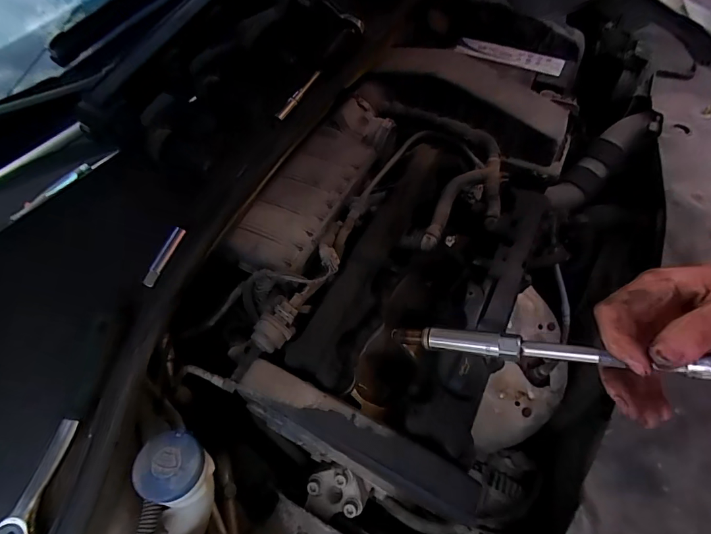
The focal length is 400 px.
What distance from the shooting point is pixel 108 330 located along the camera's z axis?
13.37 inches

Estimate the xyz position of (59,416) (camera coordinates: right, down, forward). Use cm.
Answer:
(-24.1, 12.2, 32.3)

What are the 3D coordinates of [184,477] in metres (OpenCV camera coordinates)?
(-0.143, 0.176, 0.332)

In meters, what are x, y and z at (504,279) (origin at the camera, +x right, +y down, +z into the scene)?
(0.185, 0.016, 0.492)

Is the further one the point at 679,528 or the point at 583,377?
the point at 583,377

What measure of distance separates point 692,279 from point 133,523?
50.3 cm

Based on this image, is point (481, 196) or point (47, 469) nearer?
point (47, 469)

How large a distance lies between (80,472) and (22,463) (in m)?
0.051

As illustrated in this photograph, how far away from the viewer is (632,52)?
82.7cm

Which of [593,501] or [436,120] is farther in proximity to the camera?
[436,120]

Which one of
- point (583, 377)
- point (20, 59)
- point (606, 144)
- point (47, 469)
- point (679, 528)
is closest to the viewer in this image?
point (47, 469)

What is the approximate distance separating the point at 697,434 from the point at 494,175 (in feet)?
1.150

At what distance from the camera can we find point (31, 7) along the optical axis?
119.5 centimetres

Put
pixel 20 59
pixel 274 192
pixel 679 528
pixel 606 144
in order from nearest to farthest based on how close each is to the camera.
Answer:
pixel 679 528, pixel 274 192, pixel 606 144, pixel 20 59

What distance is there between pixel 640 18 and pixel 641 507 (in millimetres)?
934

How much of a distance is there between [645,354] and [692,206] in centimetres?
42.2

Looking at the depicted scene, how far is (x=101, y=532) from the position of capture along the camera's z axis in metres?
0.358

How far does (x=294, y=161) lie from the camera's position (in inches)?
21.39

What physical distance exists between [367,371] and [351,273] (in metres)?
0.161

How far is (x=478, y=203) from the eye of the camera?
629mm

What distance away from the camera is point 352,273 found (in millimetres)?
482

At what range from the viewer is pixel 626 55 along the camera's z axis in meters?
0.840

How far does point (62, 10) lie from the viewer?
1224mm
